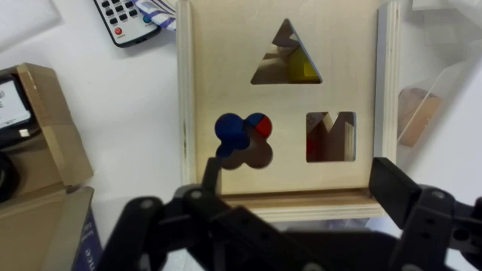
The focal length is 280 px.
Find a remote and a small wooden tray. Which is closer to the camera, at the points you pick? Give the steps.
Remote: at (131, 27), depth ≈ 27.1 cm
Small wooden tray: at (296, 190), depth ≈ 17.6 cm
Depths: 17.6 < 27.1
Closer to the camera: small wooden tray
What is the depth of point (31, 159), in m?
0.290
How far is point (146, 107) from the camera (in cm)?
29.8
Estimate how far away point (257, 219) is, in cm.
9.2
